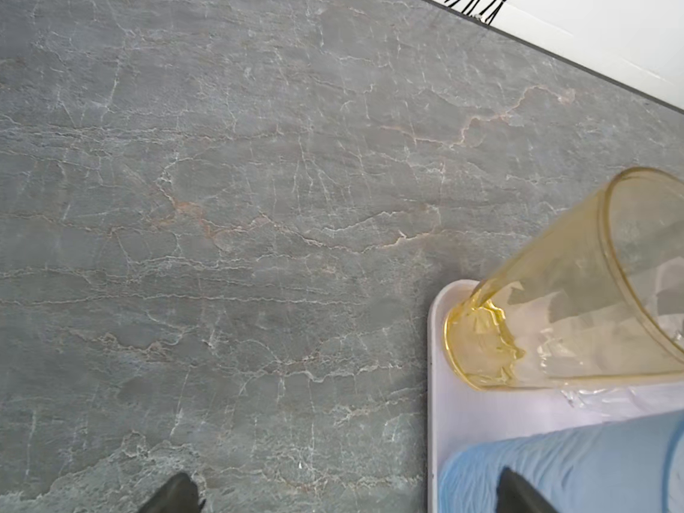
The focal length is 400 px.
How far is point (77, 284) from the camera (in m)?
0.216
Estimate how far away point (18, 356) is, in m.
0.196
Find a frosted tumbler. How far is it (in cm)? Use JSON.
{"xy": [630, 300], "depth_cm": 14.1}
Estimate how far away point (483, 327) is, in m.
0.223
